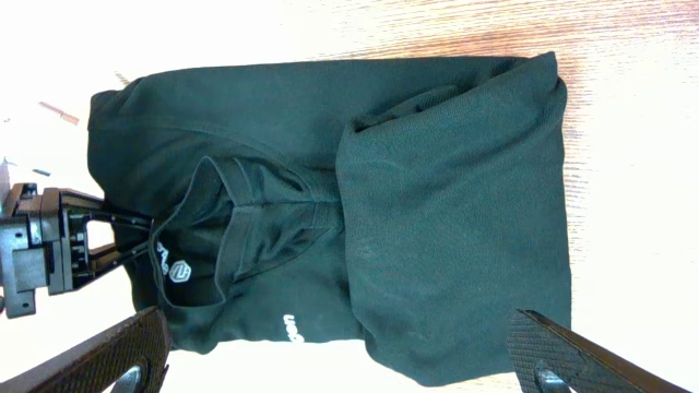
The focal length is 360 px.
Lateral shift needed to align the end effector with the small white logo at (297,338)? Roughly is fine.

From here, 4cm left.

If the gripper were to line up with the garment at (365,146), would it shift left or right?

right

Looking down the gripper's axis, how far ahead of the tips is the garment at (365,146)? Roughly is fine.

12cm.

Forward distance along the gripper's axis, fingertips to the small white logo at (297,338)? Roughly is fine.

Roughly 13cm.

